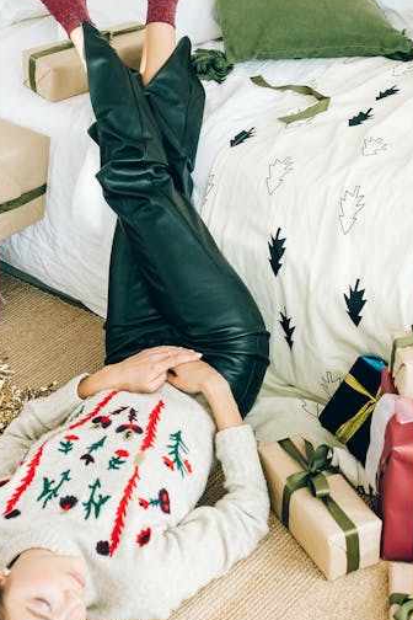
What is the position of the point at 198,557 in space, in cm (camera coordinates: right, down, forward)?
(-1, 37, 178)

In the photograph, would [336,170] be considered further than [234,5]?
No

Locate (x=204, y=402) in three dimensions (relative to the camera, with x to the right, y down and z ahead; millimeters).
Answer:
(-4, 157, 1996)

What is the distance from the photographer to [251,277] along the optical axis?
217 cm

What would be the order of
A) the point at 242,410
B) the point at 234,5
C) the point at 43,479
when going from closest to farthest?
the point at 43,479 < the point at 242,410 < the point at 234,5

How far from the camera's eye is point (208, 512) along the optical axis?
72.5 inches

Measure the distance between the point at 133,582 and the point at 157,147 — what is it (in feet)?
2.62

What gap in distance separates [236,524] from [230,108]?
2.94 feet

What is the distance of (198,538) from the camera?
1.79 meters

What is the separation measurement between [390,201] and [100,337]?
716 mm

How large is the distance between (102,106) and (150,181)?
169 millimetres

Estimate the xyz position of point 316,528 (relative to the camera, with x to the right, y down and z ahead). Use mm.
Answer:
(172, 339, 1847)

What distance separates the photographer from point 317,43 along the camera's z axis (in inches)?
97.8

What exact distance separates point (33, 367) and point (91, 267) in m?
0.24

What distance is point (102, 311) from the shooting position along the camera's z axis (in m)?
2.44

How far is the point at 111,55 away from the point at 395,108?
0.59 m

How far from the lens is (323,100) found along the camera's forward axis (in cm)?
233

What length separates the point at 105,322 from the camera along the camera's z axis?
2351 millimetres

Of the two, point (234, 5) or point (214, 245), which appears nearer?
point (214, 245)

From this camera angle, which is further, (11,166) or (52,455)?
(11,166)

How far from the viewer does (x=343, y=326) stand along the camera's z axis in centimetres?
206

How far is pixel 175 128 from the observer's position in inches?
86.8

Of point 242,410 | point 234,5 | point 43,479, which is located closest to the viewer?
point 43,479
